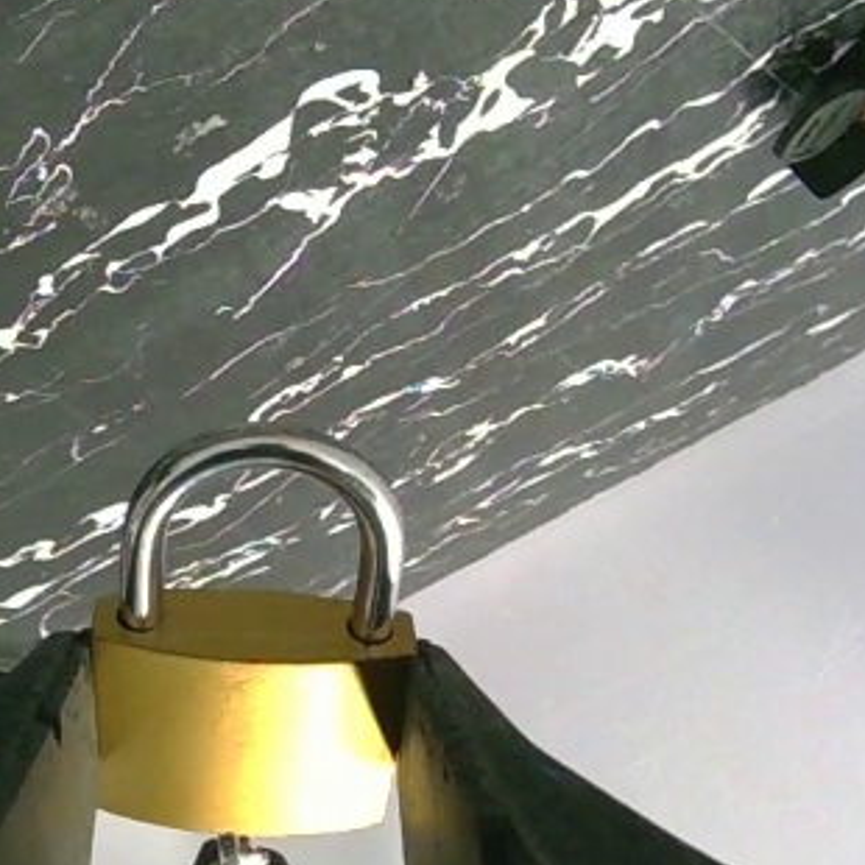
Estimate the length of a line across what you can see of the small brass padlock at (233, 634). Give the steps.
Real size: about 3.8 cm
Endpoints: (93, 634), (414, 634)
Apparent size = 414 - 93 = 321 px
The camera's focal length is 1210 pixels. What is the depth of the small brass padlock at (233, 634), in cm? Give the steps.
Distance from the camera = focal length * real size / apparent size = 1210 * 3.8 / 321 = 14.3 cm
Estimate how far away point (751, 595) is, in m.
0.750
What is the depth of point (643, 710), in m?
0.755
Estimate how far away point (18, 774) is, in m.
0.099
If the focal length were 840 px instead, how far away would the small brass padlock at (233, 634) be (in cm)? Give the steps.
Distance from the camera = focal length * real size / apparent size = 840 * 3.8 / 321 = 9.9 cm
